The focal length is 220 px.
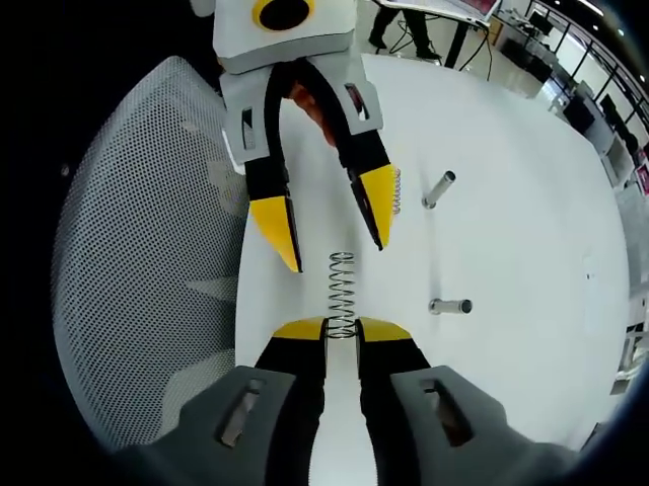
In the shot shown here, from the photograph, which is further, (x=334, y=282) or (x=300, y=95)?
(x=334, y=282)

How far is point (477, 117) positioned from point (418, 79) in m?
0.144

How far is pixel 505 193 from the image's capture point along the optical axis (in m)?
0.244

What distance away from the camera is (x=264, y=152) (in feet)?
0.354

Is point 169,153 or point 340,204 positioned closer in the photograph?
point 169,153

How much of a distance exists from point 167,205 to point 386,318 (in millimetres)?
230

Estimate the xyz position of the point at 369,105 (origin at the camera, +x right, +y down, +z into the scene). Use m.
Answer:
(0.021, -0.074, 0.108)

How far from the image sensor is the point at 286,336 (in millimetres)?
91

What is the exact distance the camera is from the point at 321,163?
0.252 metres

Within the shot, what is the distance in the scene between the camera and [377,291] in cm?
19.7

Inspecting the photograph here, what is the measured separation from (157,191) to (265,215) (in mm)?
124

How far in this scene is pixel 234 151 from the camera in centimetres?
10.6

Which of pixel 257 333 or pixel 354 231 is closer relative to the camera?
pixel 257 333

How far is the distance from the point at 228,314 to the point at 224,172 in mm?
160

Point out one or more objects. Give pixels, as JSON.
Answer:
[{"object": "curly wire spring", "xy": [342, 290]}]

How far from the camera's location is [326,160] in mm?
253

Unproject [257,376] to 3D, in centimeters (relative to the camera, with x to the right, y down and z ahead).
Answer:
(-2.6, 4.8, 5.8)

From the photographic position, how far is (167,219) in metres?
0.154
